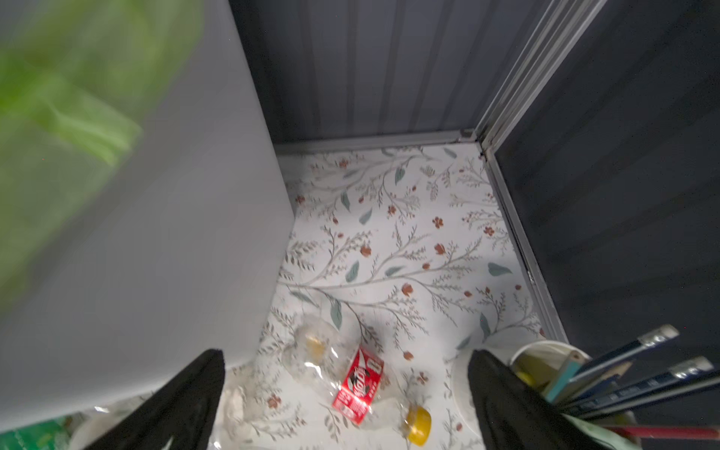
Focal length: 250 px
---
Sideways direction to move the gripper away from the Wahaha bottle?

right

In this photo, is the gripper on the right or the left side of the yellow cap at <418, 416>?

left

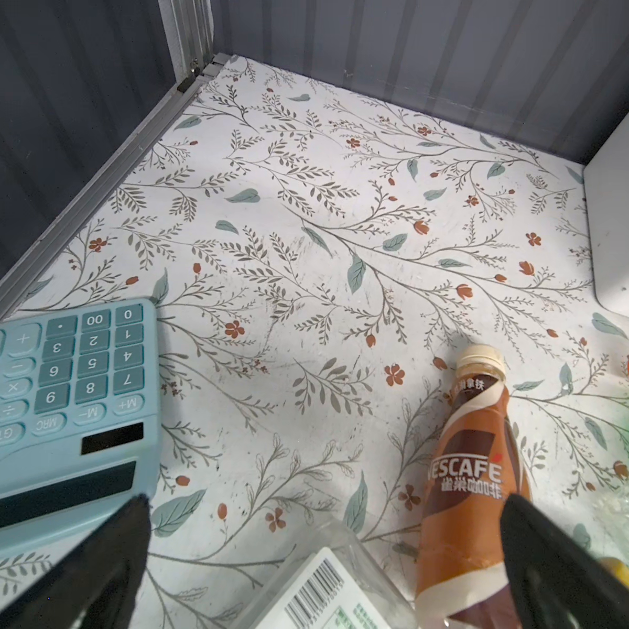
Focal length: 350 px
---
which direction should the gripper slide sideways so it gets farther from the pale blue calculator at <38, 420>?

right

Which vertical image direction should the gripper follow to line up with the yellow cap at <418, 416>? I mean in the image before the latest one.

down

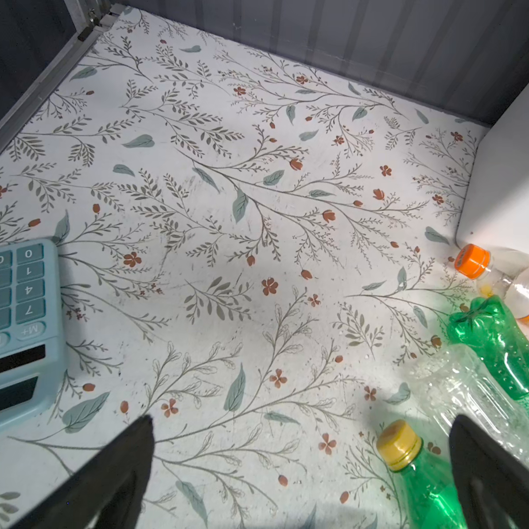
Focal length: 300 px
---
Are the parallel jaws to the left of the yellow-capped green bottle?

yes

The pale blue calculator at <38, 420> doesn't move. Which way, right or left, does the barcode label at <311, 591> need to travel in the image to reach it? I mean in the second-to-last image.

left

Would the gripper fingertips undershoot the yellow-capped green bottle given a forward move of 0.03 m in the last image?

yes

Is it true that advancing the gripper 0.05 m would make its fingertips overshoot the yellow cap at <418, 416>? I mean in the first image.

no

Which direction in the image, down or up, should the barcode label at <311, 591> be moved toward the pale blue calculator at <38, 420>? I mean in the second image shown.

up

